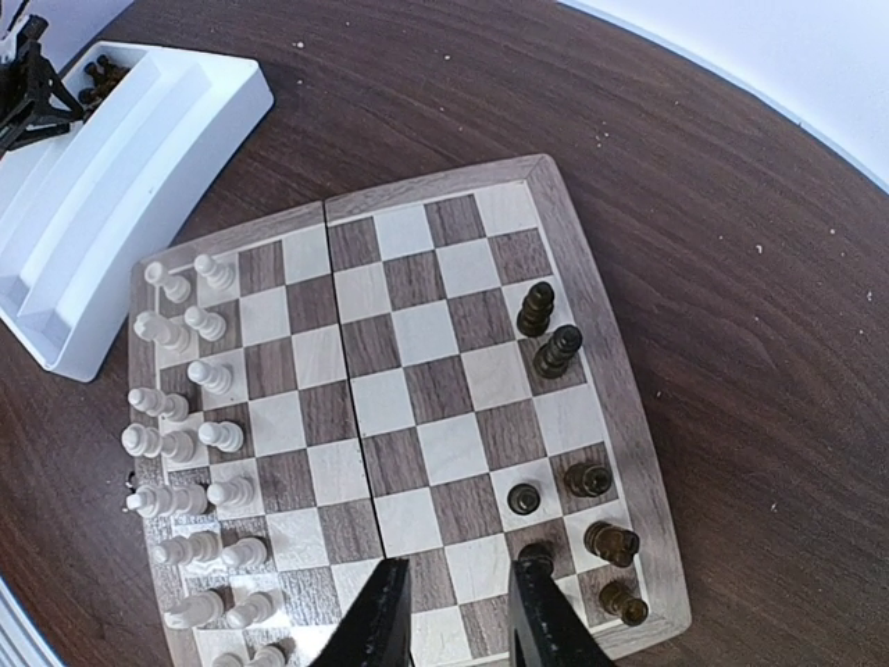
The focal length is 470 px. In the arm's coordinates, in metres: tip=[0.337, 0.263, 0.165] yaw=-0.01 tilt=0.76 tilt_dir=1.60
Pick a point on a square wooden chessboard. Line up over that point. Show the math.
Square wooden chessboard: pixel (386, 399)
Where the gripper would land: (469, 534)
Gap right in the picture ≈ -0.041 m
Gap up in the picture ≈ 0.067 m
Picture right, in the arm's axes = (cos(yaw), sin(yaw)) = (cos(-0.01), sin(-0.01)) = (1.000, -0.010)
Picture up, in the arm's axes = (-sin(yaw), cos(yaw)) = (0.010, 1.000)
Move = gap right × picture right + gap up × picture up = -0.041 × (1.000, -0.010) + 0.067 × (0.010, 1.000) = (-0.040, 0.067) m
Goal = tip + move = (0.337, 0.263) + (-0.040, 0.067) = (0.297, 0.330) m
Length of the move = √((-0.040)² + 0.067²) = 0.078 m
Already lined up (within 0.02 m)? 0.078 ≥ 0.02, so no
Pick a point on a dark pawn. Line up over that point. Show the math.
Dark pawn: pixel (557, 353)
Where the gripper would land: (469, 534)
Gap right in the picture ≈ 0.040 m
Gap up in the picture ≈ 0.077 m
Picture right, in the arm's axes = (cos(yaw), sin(yaw)) = (cos(-0.01), sin(-0.01)) = (1.000, -0.010)
Picture up, in the arm's axes = (-sin(yaw), cos(yaw)) = (0.010, 1.000)
Move = gap right × picture right + gap up × picture up = 0.040 × (1.000, -0.010) + 0.077 × (0.010, 1.000) = (0.041, 0.077) m
Goal = tip + move = (0.337, 0.263) + (0.041, 0.077) = (0.378, 0.340) m
Length of the move = √(0.041² + 0.077²) = 0.087 m
Already lined up (within 0.02 m)? 0.087 ≥ 0.02, so no
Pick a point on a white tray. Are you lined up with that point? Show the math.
White tray: pixel (97, 198)
Where the gripper would land: (469, 534)
Gap right in the picture ≈ -0.284 m
Gap up in the picture ≈ 0.219 m
Picture right, in the arm's axes = (cos(yaw), sin(yaw)) = (cos(-0.01), sin(-0.01)) = (1.000, -0.010)
Picture up, in the arm's axes = (-sin(yaw), cos(yaw)) = (0.010, 1.000)
Move = gap right × picture right + gap up × picture up = -0.284 × (1.000, -0.010) + 0.219 × (0.010, 1.000) = (-0.282, 0.222) m
Goal = tip + move = (0.337, 0.263) + (-0.282, 0.222) = (0.055, 0.485) m
Length of the move = √((-0.282)² + 0.222²) = 0.359 m
Lined up (within 0.02 m)? 0.359 ≥ 0.02, so no
